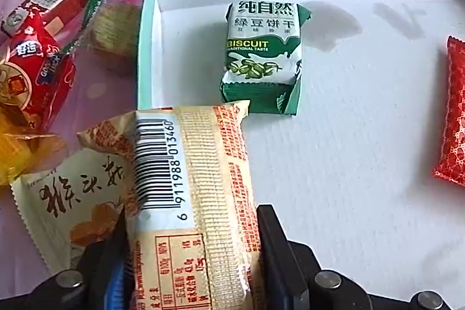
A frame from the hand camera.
Operator: If they were exactly equal in size, which would fill less of the frame: the green biscuit pack at (261, 56) or the beige barcode snack pack at (187, 221)?
Robot: The green biscuit pack.
Operator: If pixels are streamed from the bottom row upward, does the green biscuit pack at (261, 56) arrive after the beige barcode snack pack at (187, 221)?
Robot: Yes.
Operator: From the middle of the image, which direction, right or left, should a sideways sweep go so that it meets the teal-rimmed tray at (144, 38) on its way to the border?
Robot: Left.
Operator: If the green biscuit pack at (261, 56) were pushed directly away from the beige barcode snack pack at (187, 221), would it move to the left or right in the image?
Robot: Right.
Operator: Turned upside down by a half turn, would the image show the teal-rimmed tray at (144, 38) in its right half?
Robot: Yes.
Operator: Would it be correct to say the beige barcode snack pack at (187, 221) sits farther from the lens than the green biscuit pack at (261, 56)?
Robot: No.
